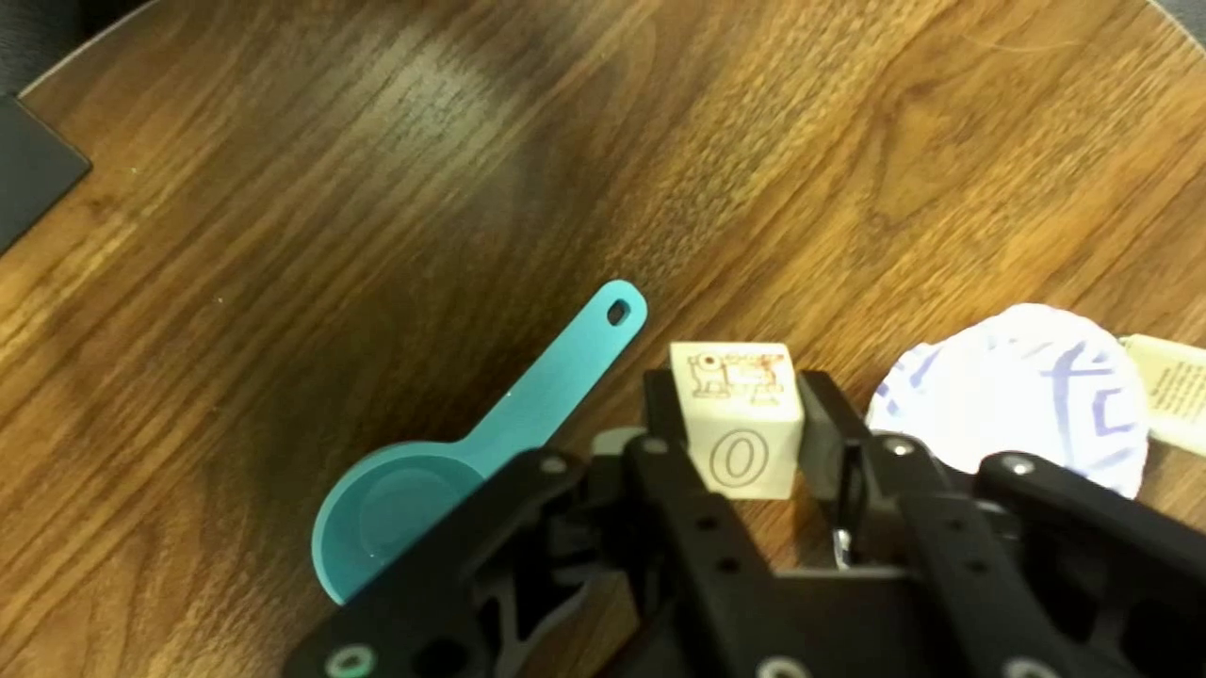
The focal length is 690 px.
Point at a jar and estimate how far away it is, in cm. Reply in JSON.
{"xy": [1169, 387], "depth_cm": 29.5}
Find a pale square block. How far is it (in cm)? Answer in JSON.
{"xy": [741, 447], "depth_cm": 15.5}
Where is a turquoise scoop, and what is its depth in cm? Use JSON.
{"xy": [494, 440], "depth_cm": 23.3}
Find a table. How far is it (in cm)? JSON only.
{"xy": [801, 187], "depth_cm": 26.8}
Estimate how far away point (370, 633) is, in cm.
8.3
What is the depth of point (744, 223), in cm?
26.5
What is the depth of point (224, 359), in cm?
23.2
